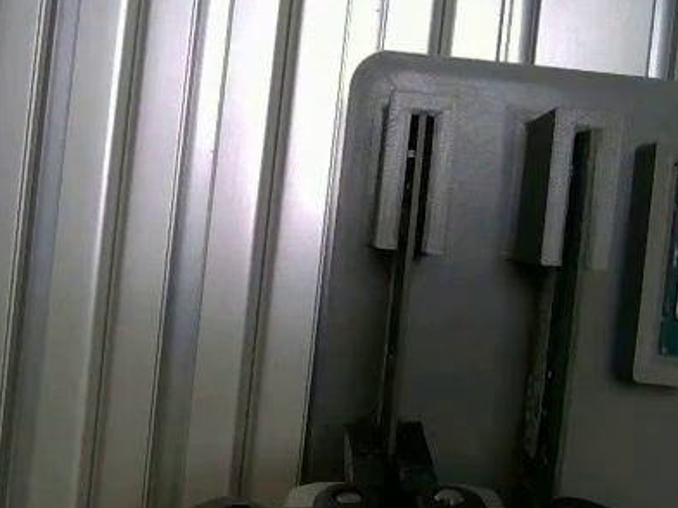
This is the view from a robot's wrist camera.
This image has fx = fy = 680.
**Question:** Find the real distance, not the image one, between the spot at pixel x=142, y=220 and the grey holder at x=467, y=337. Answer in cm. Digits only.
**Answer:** 8.9

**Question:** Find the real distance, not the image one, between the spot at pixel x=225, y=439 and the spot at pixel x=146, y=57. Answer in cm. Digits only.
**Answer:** 10.3

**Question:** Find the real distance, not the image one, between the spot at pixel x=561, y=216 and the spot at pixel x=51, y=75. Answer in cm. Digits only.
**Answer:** 13.5

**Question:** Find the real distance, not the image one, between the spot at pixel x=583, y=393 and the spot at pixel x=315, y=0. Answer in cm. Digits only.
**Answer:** 12.2

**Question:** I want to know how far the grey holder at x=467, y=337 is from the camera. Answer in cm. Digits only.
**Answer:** 17.2

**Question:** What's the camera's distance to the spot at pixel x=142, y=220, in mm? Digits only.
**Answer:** 179

